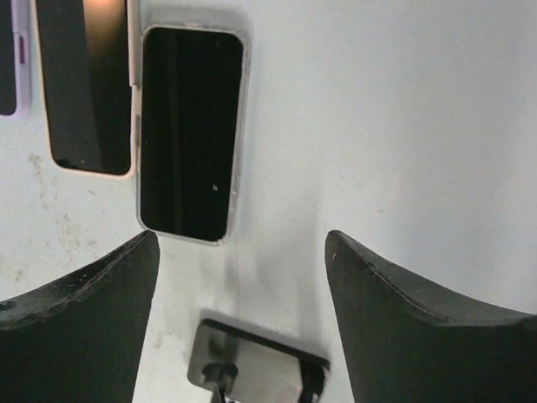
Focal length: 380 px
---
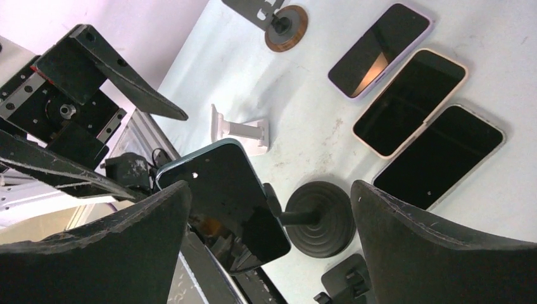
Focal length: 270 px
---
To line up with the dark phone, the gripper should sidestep right.
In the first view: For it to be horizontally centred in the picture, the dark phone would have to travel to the right.
